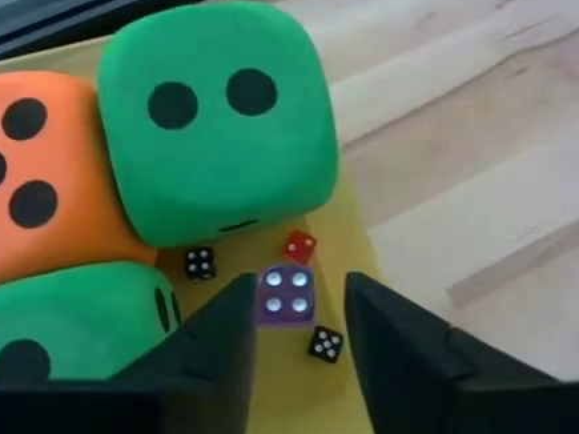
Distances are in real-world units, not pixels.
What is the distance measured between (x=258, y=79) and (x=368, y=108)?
12.1 centimetres

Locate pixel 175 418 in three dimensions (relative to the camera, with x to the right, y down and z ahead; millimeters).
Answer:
(-11, 19, 41)

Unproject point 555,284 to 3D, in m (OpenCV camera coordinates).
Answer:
(0.133, 0.034, 0.223)

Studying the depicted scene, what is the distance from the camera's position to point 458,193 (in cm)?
23.8

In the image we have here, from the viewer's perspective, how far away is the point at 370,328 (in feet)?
0.29

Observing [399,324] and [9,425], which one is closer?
[9,425]

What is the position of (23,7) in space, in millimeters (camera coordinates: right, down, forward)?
(-171, -135, 263)

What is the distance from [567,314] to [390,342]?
0.606 ft

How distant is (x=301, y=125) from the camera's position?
15.0cm

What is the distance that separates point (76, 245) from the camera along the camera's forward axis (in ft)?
0.47

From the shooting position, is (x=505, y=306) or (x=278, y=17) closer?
(x=278, y=17)

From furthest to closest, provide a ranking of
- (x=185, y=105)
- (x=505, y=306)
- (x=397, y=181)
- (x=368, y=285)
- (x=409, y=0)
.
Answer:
(x=409, y=0) > (x=397, y=181) > (x=505, y=306) > (x=185, y=105) > (x=368, y=285)

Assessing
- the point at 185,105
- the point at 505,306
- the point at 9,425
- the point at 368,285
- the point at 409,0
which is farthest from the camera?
the point at 409,0

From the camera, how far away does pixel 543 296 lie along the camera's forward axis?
0.22m

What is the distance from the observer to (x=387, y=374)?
0.263 ft

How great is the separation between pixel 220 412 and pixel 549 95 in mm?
276

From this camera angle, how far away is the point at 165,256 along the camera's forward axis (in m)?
0.22

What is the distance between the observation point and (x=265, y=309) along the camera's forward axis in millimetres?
107

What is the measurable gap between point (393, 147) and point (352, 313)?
0.538 feet

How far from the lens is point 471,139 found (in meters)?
0.25

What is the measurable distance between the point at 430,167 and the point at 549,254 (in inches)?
2.92

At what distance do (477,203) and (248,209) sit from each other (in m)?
0.14

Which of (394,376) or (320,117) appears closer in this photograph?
(394,376)
